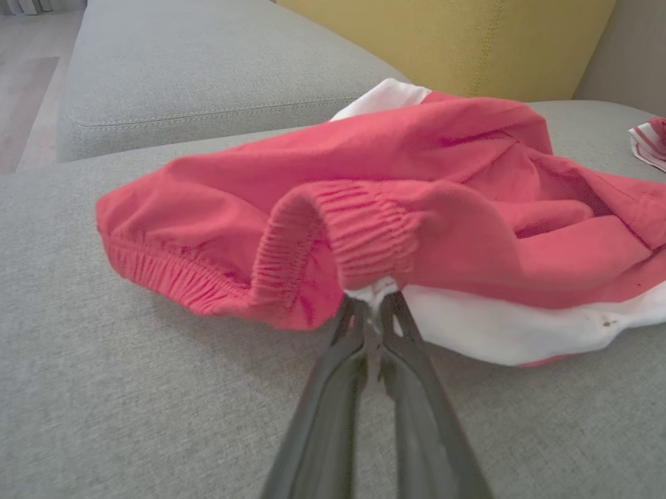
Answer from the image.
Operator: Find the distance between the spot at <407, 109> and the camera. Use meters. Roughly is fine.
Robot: The camera is 0.16 meters from the spot at <407, 109>.
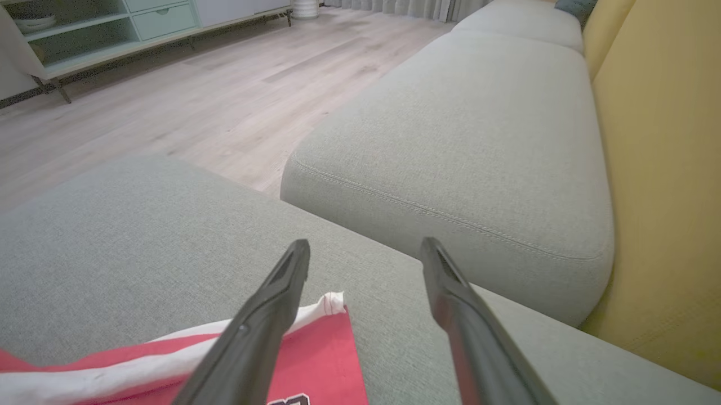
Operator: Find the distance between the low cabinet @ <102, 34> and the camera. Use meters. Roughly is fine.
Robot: The camera is 1.52 meters from the low cabinet @ <102, 34>.
